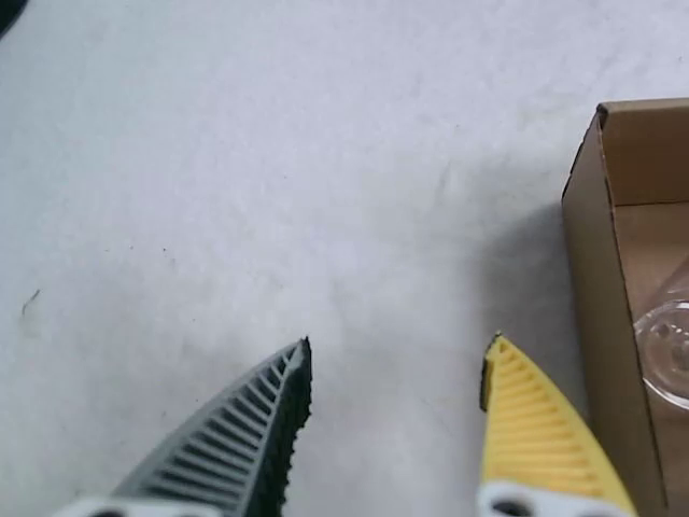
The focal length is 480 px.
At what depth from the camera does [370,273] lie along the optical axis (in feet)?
0.651

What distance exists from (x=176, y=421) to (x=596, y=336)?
0.491 feet

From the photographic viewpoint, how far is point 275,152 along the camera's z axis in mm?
236

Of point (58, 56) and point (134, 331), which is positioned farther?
point (58, 56)

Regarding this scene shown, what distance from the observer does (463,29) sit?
10.13 inches

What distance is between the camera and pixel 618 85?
0.226 meters

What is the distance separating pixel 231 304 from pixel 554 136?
15.9 centimetres

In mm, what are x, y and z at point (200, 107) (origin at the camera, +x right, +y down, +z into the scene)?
(-77, -80, 258)

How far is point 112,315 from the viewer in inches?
8.12

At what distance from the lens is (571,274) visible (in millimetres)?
184

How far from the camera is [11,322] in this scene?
0.695ft

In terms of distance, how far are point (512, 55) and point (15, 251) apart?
0.849ft

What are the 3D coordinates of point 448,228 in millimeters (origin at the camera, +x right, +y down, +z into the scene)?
(43, -13, 203)

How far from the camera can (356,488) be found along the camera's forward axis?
0.163 metres

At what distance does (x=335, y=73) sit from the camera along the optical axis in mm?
255

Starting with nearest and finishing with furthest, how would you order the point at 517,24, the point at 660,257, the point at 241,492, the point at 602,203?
the point at 241,492 < the point at 602,203 < the point at 660,257 < the point at 517,24

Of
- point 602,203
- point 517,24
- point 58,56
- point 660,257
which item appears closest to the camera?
point 602,203

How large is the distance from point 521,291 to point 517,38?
5.55 inches

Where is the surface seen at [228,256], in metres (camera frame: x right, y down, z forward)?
(-0.051, -0.001, 0.212)

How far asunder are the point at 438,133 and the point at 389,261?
0.231 feet

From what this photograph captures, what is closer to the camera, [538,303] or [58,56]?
[538,303]

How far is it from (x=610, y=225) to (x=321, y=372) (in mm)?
109

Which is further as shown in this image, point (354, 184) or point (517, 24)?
point (517, 24)
